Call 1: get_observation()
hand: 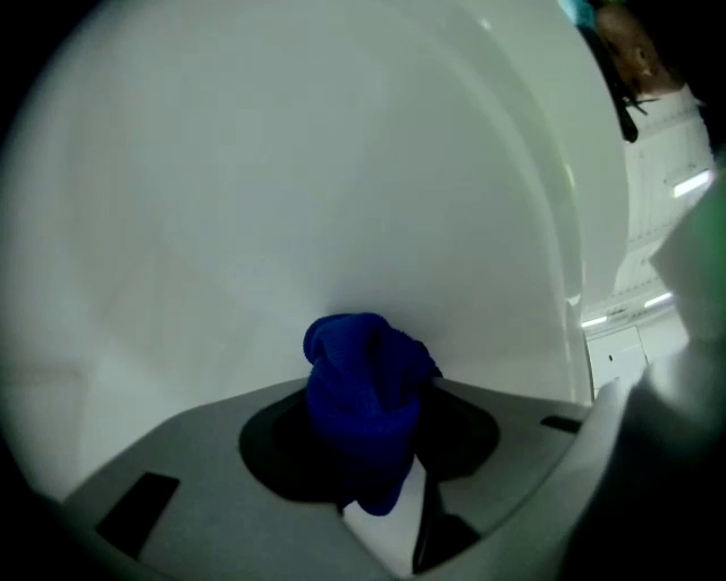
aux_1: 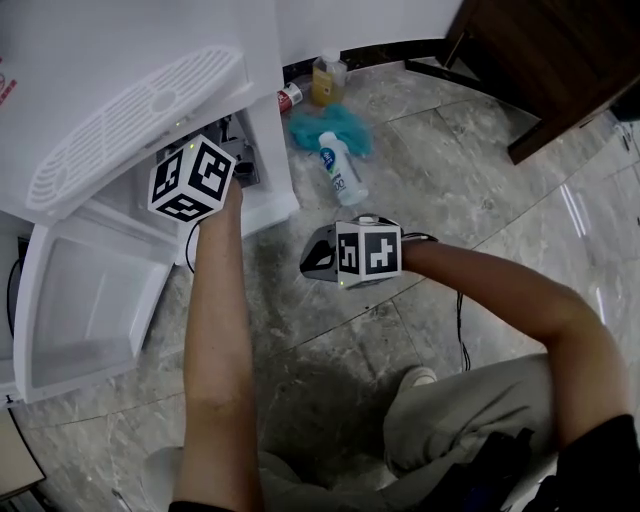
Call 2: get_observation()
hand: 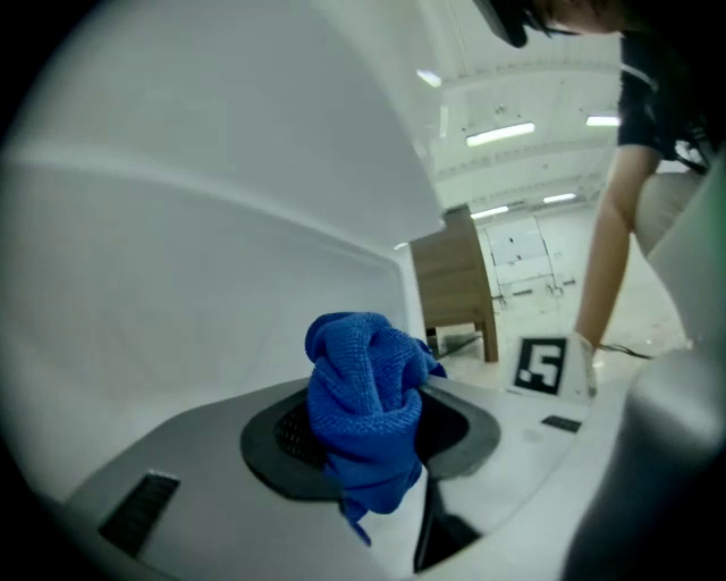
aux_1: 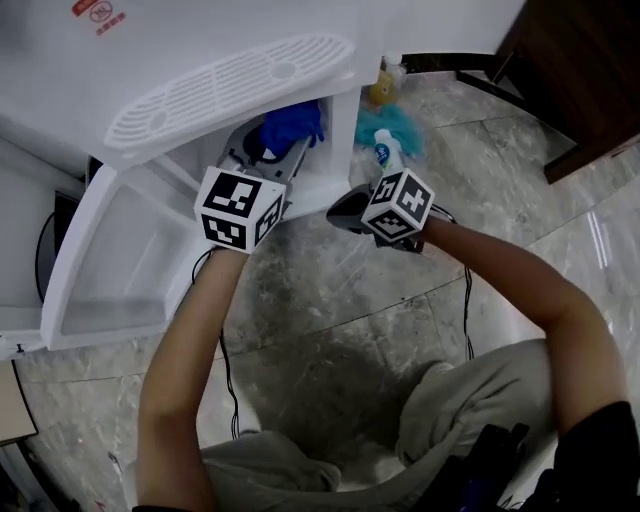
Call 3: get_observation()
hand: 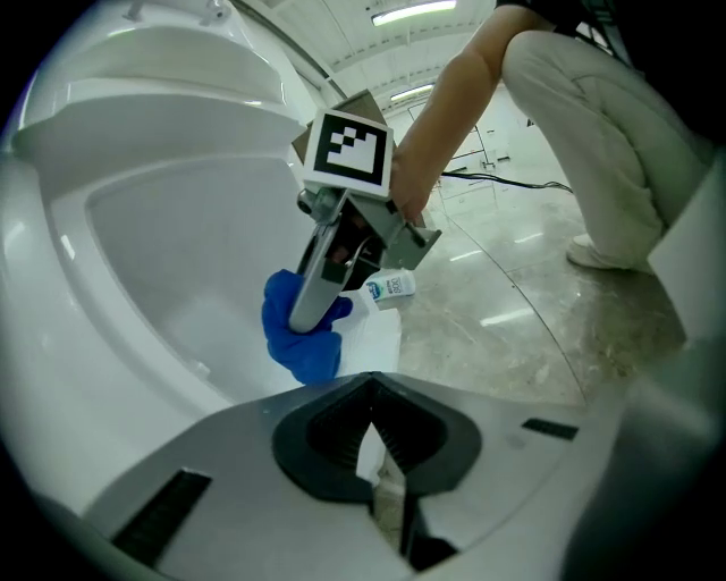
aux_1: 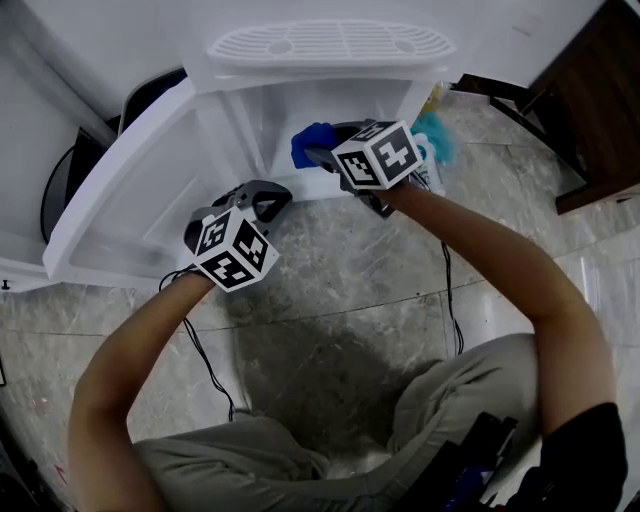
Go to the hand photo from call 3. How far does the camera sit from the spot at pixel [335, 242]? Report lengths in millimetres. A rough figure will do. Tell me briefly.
Estimated at 130mm.
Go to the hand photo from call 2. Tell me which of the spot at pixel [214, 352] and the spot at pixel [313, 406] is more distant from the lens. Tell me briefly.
The spot at pixel [214, 352] lies farther out.
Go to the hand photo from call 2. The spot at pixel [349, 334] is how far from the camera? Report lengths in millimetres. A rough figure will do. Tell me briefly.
The camera is 79mm from the spot at pixel [349, 334].
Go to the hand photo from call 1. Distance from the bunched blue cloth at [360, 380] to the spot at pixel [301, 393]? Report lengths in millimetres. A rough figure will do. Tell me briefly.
About 29mm, straight-line.
